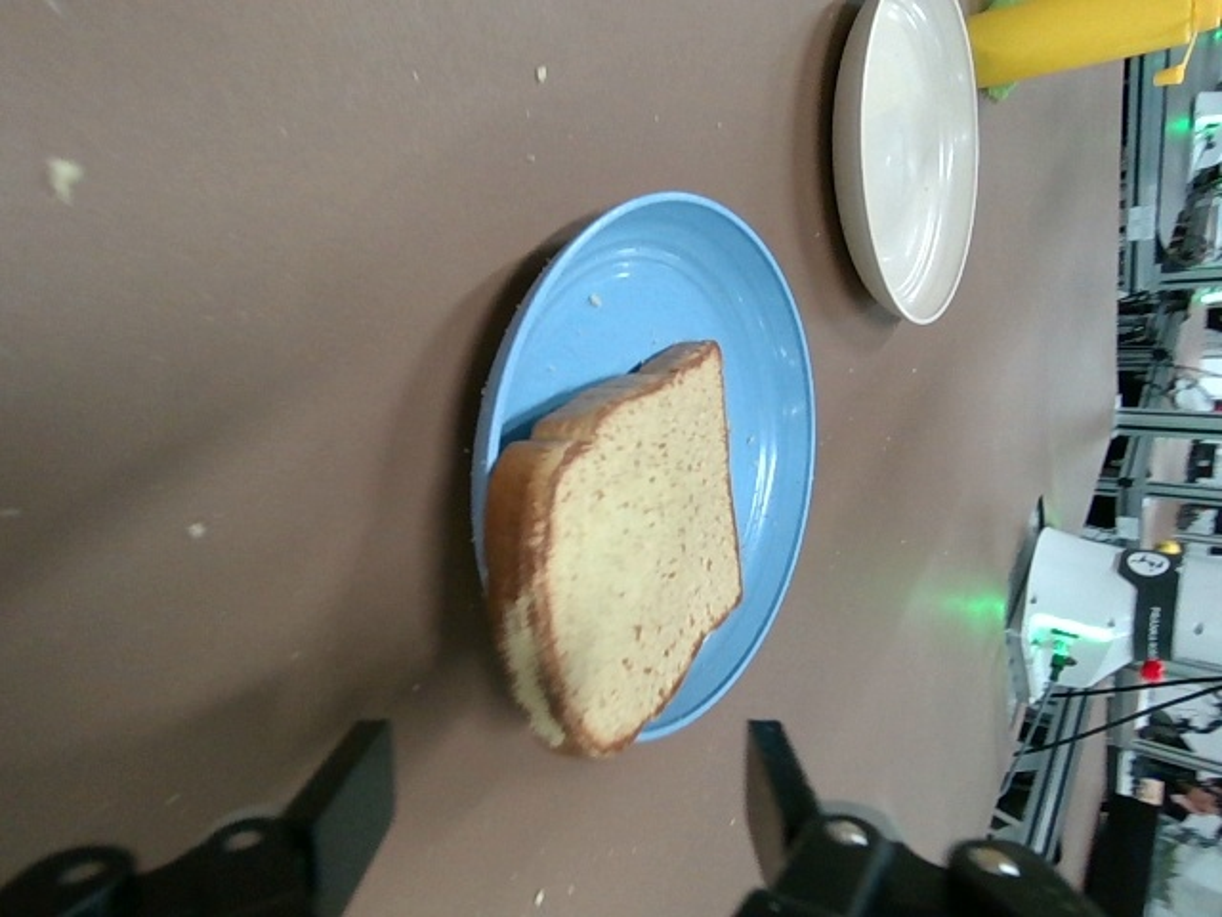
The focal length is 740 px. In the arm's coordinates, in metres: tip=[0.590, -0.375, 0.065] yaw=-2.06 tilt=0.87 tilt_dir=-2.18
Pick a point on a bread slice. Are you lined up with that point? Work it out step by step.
Bread slice: at (613, 533)
Where the gripper would land, going straight down: (380, 656)
Gap right in the picture ≈ 0.055 m
Gap up in the picture ≈ 0.031 m
Picture right, in the arm's axes = (cos(yaw), sin(yaw)) = (cos(-2.06), sin(-2.06)) = (-0.470, -0.883)
Picture up, in the arm's axes = (-sin(yaw), cos(yaw)) = (0.883, -0.470)
Move = gap right · picture right + gap up · picture up = 0.055 · (-0.470, -0.883) + 0.031 · (0.883, -0.470) = (0.002, -0.063) m
New position = tip + move = (0.590, -0.375) + (0.002, -0.063) = (0.592, -0.438) m
Distance to move = √(0.002² + (-0.063)²) = 0.063 m
Lined up (within 0.02 m)? 0.063 ≥ 0.02, so no
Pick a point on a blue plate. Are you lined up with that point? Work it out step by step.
Blue plate: at (669, 268)
Where the gripper would land, going straight down: (380, 656)
Gap right in the picture ≈ 0.130 m
Gap up in the picture ≈ 0.115 m
Picture right, in the arm's axes = (cos(yaw), sin(yaw)) = (cos(-2.06), sin(-2.06)) = (-0.470, -0.883)
Picture up, in the arm's axes = (-sin(yaw), cos(yaw)) = (0.883, -0.470)
Move = gap right · picture right + gap up · picture up = 0.130 · (-0.470, -0.883) + 0.115 · (0.883, -0.470) = (0.040, -0.169) m
New position = tip + move = (0.590, -0.375) + (0.040, -0.169) = (0.630, -0.544) m
Distance to move = √(0.040² + (-0.169)²) = 0.174 m
Lined up (within 0.02 m)? 0.174 ≥ 0.02, so no
